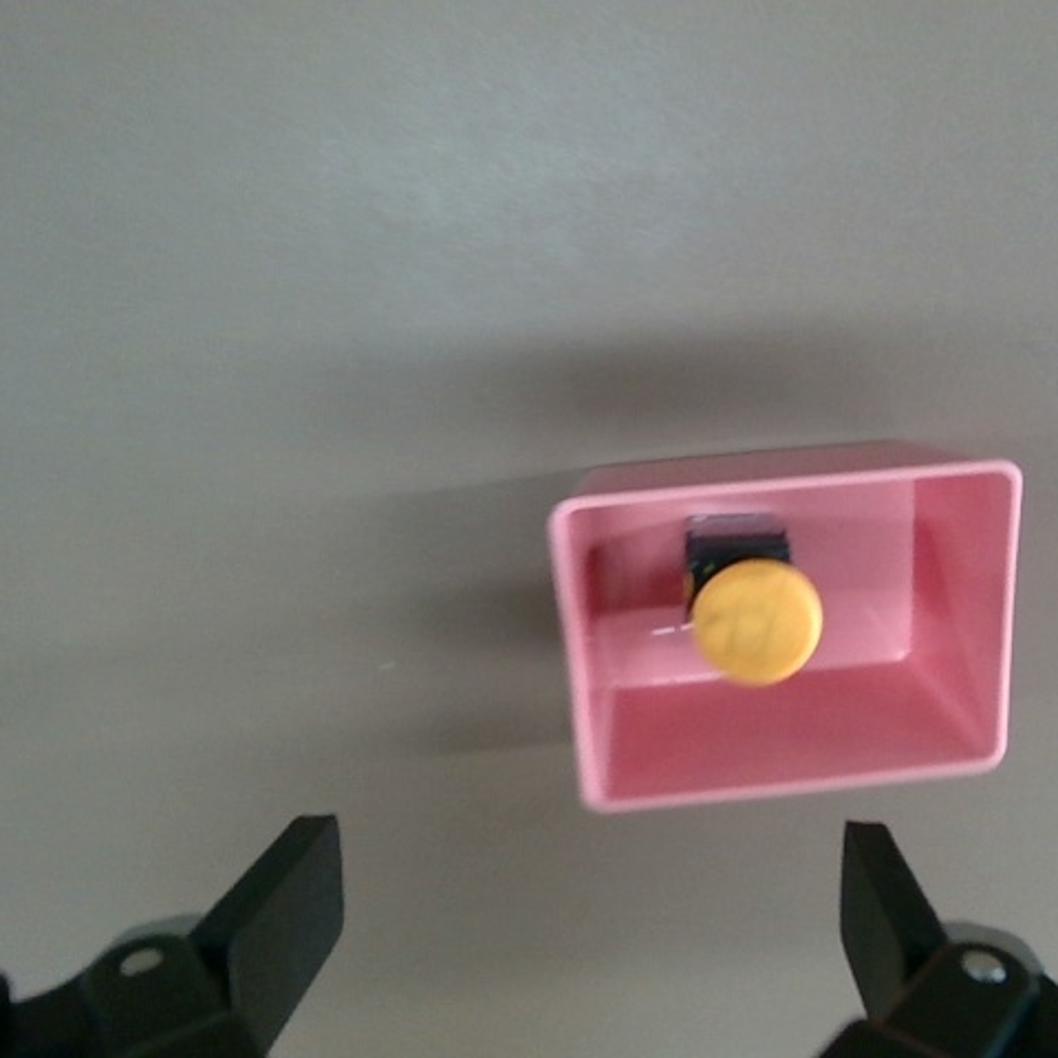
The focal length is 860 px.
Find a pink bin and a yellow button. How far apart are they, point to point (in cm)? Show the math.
Pink bin: at (902, 530), depth ≈ 33.5 cm
Yellow button: at (754, 618), depth ≈ 25.5 cm
Offset across the image ≈ 7.2 cm
Depth offset = 33.5 - 25.5 = 8.0 cm
Total distance = √(offset across the image² + depth offset²) = √(7.2² + 8.0²) = 10.8 cm
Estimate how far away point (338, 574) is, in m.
0.33
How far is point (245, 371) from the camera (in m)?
0.30
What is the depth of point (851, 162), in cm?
29.6
